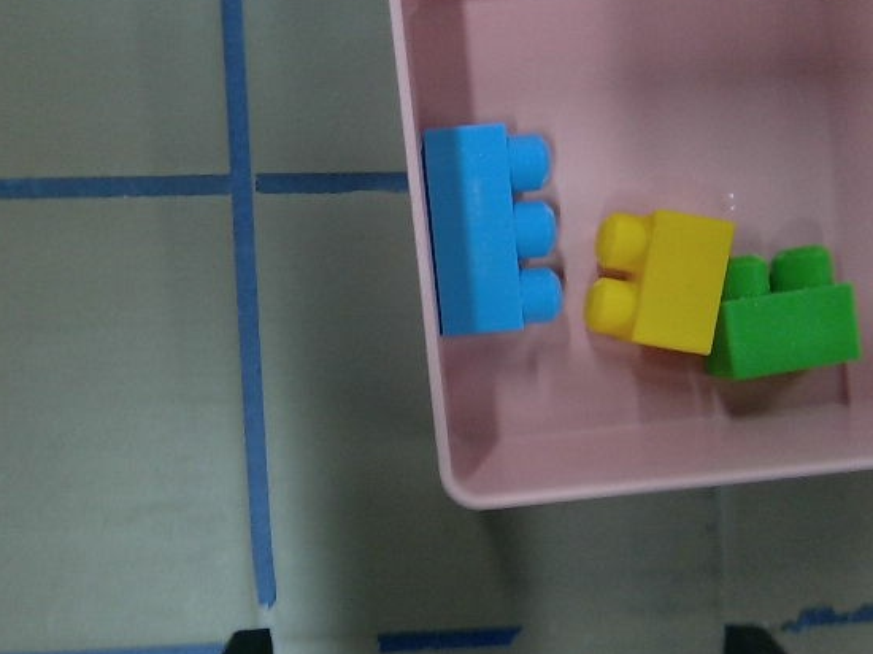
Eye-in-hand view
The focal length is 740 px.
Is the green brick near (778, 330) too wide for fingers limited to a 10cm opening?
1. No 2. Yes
1.
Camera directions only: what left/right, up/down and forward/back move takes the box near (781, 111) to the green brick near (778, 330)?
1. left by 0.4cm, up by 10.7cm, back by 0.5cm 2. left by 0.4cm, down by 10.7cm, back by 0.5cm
2.
